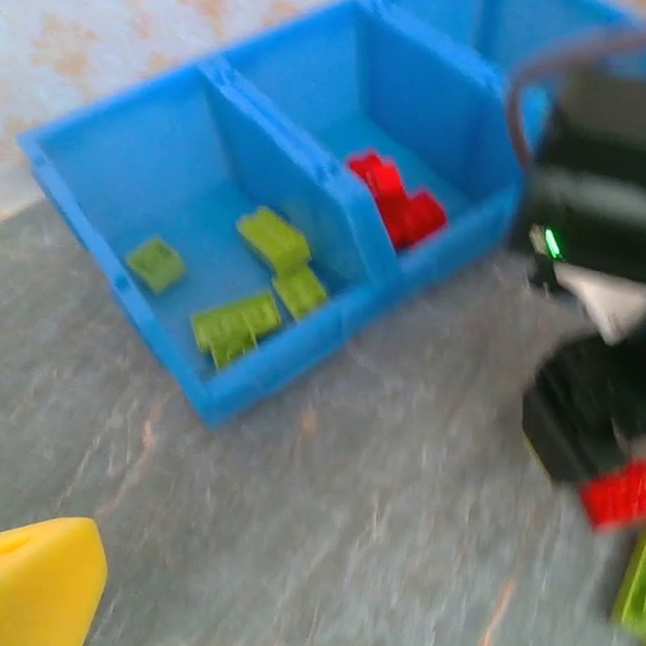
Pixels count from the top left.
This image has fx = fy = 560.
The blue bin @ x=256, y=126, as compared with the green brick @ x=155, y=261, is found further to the right in the image.
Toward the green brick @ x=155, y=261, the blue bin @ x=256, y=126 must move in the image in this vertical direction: down.
